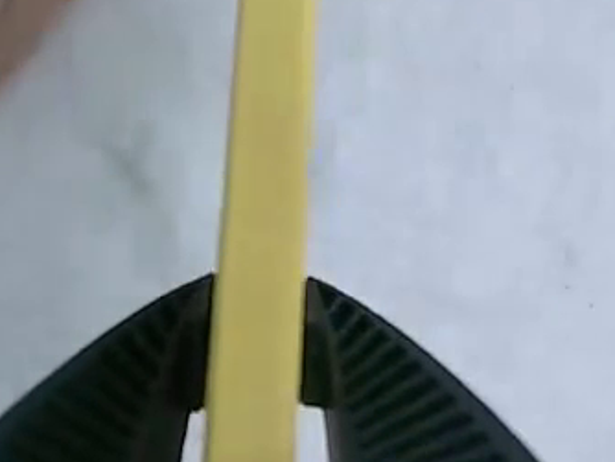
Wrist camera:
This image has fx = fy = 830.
[request] which is nearer, point (606, 153) or point (260, 155)
Format: JSON
[reply] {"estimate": "point (260, 155)"}
[request] which is nearer, point (175, 335) or point (551, 170)
Format: JSON
[reply] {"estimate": "point (175, 335)"}
[request] From where this photo was taken, how far away is point (10, 102) in mm? No need to be exact. Format: JSON
[reply] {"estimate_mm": 175}
[request] Could you work out the distance between point (551, 170) and point (606, 153) in mm? No need to be exact. Format: JSON
[reply] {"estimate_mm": 12}
